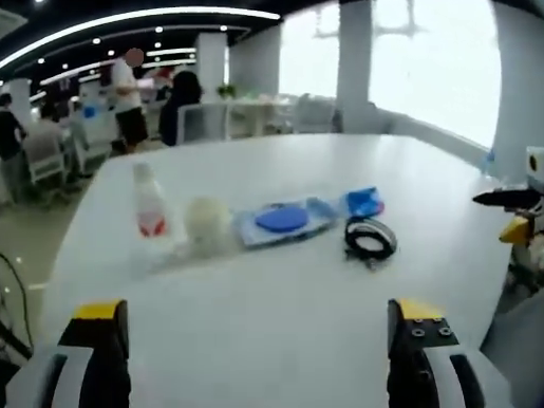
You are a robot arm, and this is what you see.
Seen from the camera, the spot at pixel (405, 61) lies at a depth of 1.86 meters.
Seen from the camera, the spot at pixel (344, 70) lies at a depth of 2.68 meters.
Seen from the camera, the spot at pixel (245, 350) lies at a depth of 0.22 meters.
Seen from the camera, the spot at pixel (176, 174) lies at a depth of 0.65 meters.
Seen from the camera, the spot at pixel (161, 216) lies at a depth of 0.29 meters.
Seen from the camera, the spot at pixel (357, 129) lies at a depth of 1.50 meters.
